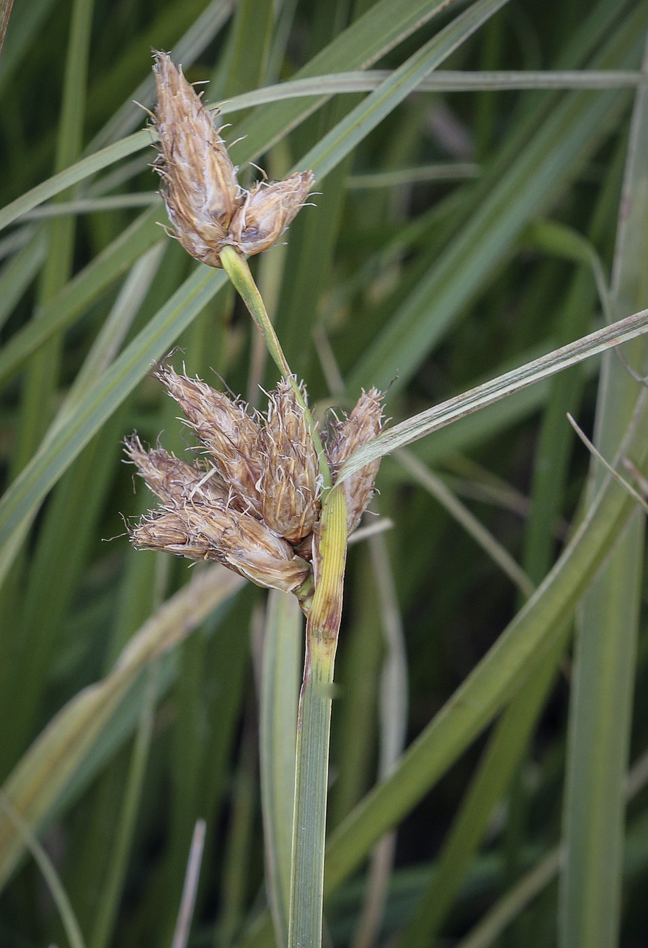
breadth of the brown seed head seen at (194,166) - 0.8 centimetres
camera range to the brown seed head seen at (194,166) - 10.6 centimetres
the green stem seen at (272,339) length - 2.7 centimetres
